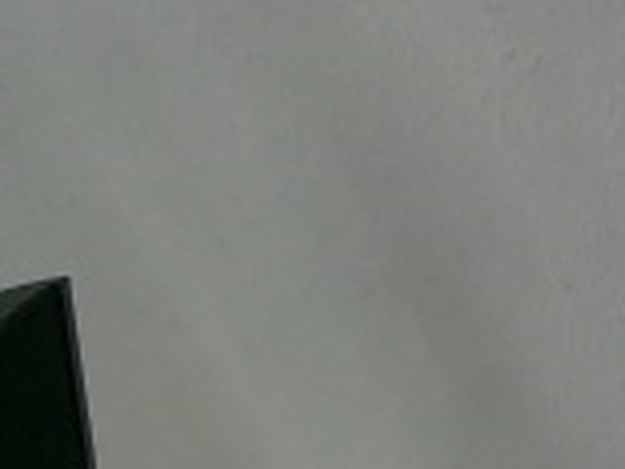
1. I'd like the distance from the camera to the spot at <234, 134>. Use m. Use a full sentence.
In camera coordinates, the spot at <234, 134> has a depth of 0.204 m.
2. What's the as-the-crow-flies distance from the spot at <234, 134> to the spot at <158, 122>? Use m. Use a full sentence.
A straight line from the spot at <234, 134> to the spot at <158, 122> would be 0.018 m long.
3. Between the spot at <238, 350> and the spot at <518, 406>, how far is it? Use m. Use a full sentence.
The actual distance between the spot at <518, 406> and the spot at <238, 350> is close to 0.068 m.
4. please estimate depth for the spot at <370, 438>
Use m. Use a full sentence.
The camera is separated from the spot at <370, 438> by 0.207 m.
